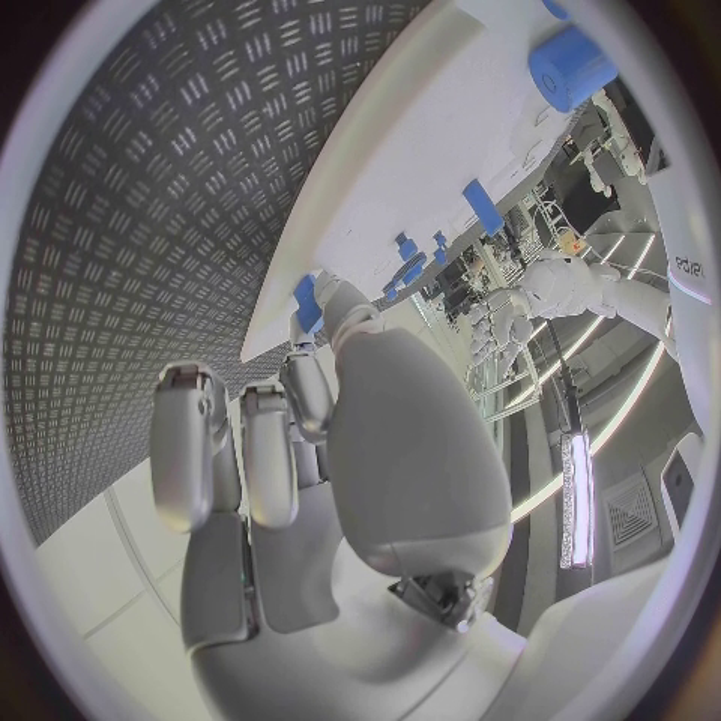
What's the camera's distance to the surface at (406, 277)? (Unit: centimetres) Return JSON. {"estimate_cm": 27.0}
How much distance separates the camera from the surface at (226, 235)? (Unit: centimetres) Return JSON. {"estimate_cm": 6.8}
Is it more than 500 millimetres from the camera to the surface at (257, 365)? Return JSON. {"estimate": false}
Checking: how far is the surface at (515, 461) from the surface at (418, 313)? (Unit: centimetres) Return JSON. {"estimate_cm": 209.3}
